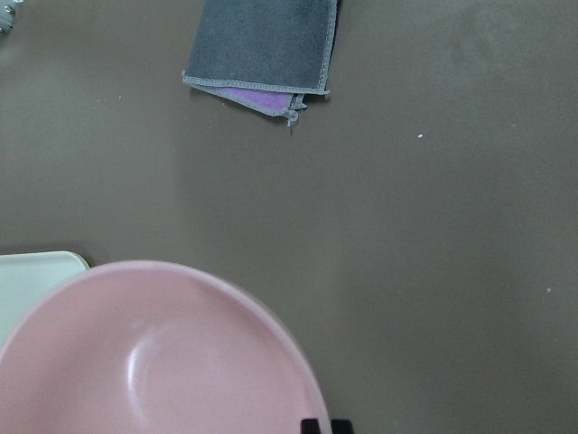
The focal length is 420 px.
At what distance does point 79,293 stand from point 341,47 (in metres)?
0.26

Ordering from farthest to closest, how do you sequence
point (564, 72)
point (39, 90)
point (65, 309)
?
point (39, 90), point (564, 72), point (65, 309)

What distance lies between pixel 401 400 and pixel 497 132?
207 mm

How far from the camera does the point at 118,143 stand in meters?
0.41

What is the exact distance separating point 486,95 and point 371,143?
86mm

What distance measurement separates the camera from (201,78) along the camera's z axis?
0.37 m

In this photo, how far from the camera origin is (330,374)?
1.085 feet

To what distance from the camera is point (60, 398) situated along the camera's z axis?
0.631ft

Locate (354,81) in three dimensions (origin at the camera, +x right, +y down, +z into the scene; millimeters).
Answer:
(51, -106, 330)

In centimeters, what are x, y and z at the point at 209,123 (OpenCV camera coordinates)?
(-7.3, -8.3, 37.8)

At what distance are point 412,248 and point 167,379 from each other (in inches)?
7.66

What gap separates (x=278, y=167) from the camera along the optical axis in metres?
0.35

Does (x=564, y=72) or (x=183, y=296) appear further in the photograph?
(x=564, y=72)

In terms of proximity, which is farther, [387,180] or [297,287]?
[297,287]

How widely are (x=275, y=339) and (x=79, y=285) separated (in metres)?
0.09

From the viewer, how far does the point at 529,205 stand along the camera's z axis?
0.28 m

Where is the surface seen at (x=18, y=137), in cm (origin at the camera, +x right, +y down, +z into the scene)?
(-30.4, -8.7, 46.6)

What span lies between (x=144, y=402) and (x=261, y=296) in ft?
0.54

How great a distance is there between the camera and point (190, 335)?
0.649 feet

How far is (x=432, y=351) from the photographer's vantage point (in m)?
0.30

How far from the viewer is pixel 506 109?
0.954 ft

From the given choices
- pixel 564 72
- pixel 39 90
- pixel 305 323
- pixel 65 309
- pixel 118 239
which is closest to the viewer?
pixel 65 309
